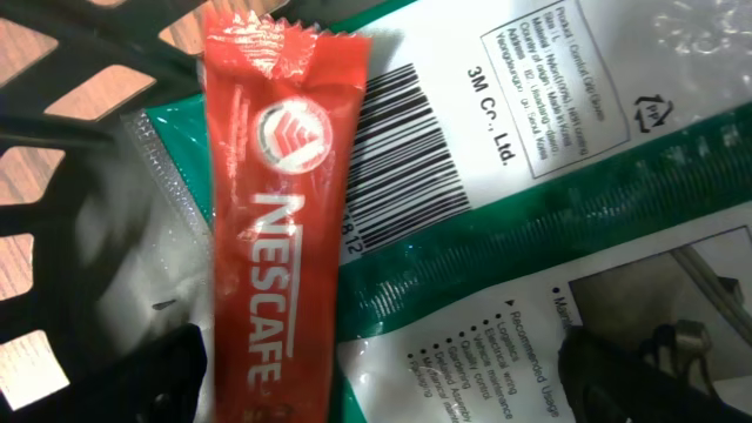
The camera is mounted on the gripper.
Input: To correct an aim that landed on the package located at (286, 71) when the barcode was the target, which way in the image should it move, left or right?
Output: right
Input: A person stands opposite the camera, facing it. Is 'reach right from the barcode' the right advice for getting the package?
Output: yes
